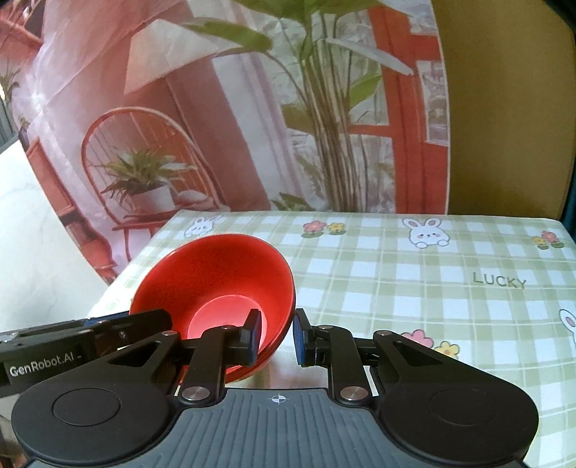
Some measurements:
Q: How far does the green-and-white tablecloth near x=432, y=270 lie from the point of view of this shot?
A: 0.346 metres.
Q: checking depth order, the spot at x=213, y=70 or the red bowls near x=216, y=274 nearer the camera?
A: The red bowls near x=216, y=274 is closest.
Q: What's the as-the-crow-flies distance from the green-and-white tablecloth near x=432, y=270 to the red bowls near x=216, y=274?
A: approx 0.308 metres
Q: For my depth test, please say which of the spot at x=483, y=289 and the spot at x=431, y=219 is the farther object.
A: The spot at x=431, y=219, it's more distant.
